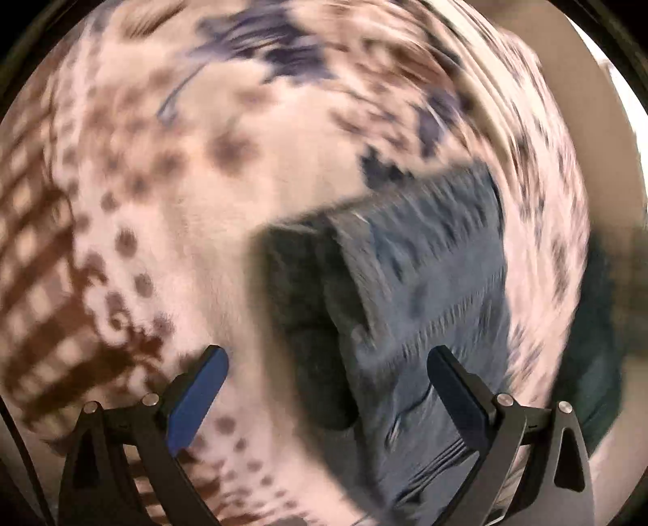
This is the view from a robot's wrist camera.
(1) Which object lies further away from the lens, pixel x=186, y=168 or pixel x=342, y=419? Reply in plain English.
Solution: That's pixel x=342, y=419.
(2) what depth is pixel x=209, y=175 at
Reply in plain English.
Solution: About 9.3 cm from the camera.
(3) How far does the camera sit from pixel x=214, y=352? Reply in plain English.
Solution: About 9.5 cm from the camera.
(4) How far away from the viewer does pixel x=526, y=162 sit? Reply in plain English.
Solution: Its depth is about 24.5 cm.
(5) How far off is pixel x=318, y=91 from whoever took this picture? Reply in plain English.
Solution: Somewhere near 11.1 cm.
(6) From the camera, how far is pixel x=254, y=119? Reply in plain English.
Solution: Maybe 9.8 cm.
